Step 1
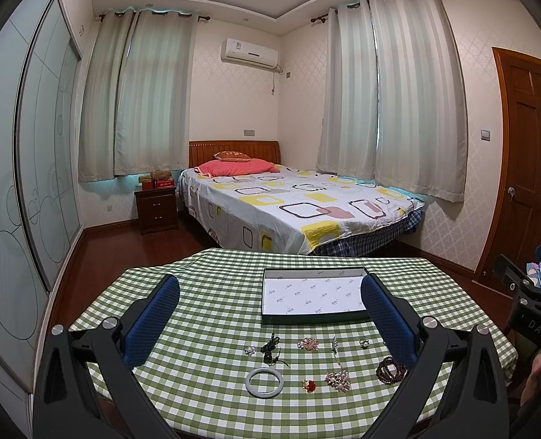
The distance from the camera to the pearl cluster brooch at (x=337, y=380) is 0.3 metres.
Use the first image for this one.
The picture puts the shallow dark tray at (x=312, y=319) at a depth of 0.5 metres.
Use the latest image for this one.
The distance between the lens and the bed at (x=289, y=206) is 1.2 metres.
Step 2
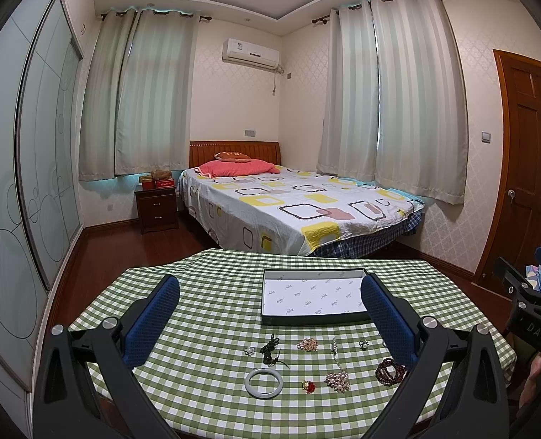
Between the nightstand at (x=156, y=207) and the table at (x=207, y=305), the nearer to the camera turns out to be the table.
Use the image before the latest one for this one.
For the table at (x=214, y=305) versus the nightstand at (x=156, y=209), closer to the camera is the table.
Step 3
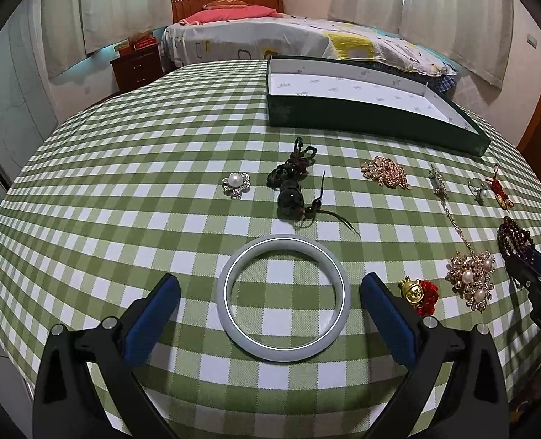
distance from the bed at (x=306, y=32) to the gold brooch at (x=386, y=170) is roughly 0.6 metres
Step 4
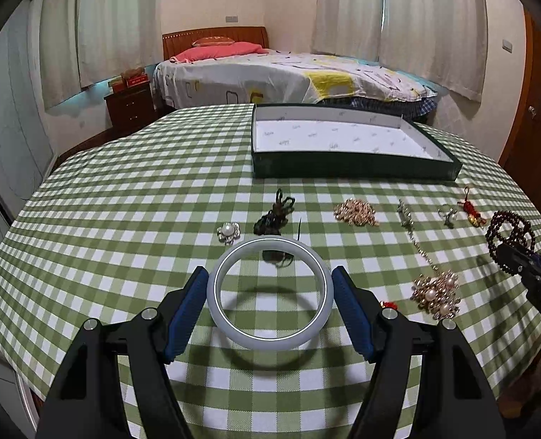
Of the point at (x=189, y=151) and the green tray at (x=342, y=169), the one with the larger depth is the point at (x=189, y=151).
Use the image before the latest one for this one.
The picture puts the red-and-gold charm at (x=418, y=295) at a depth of 0.1 metres.
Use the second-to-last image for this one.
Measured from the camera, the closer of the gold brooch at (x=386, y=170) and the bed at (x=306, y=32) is the gold brooch.
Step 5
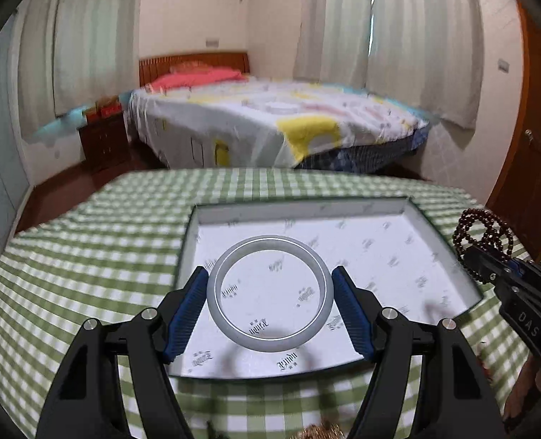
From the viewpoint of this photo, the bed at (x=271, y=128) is 0.5 metres away.
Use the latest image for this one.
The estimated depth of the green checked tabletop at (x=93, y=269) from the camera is 0.2 metres.
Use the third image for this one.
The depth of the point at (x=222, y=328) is 0.1 metres.
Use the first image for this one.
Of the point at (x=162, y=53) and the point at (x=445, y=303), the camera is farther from the point at (x=162, y=53).
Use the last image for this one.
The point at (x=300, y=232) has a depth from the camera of 0.3 metres.
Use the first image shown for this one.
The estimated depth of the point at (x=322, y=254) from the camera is 0.9 metres.
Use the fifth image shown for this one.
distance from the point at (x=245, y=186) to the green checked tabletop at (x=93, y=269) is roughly 0.3 metres
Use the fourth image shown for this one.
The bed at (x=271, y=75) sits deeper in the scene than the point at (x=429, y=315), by 0.5 metres.
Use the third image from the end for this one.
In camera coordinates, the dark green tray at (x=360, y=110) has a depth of 0.2 metres.
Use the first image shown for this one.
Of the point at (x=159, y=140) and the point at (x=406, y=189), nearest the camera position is the point at (x=406, y=189).
